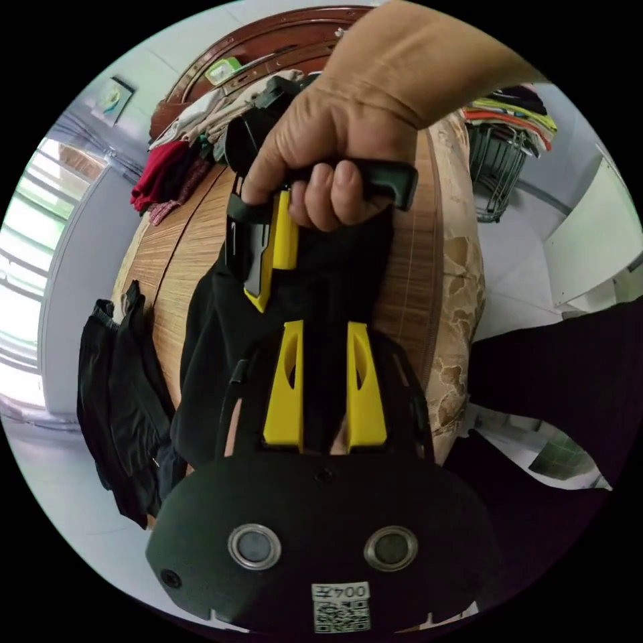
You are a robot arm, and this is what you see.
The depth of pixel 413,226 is 28.1 centimetres.
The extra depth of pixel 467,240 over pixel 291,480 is 20.5 centimetres.
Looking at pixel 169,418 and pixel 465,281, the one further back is pixel 169,418.
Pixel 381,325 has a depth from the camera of 27.0 centimetres.
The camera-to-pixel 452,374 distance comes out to 22.6 centimetres.
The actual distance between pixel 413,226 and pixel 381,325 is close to 18.8 centimetres.
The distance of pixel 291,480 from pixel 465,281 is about 32.7 centimetres.
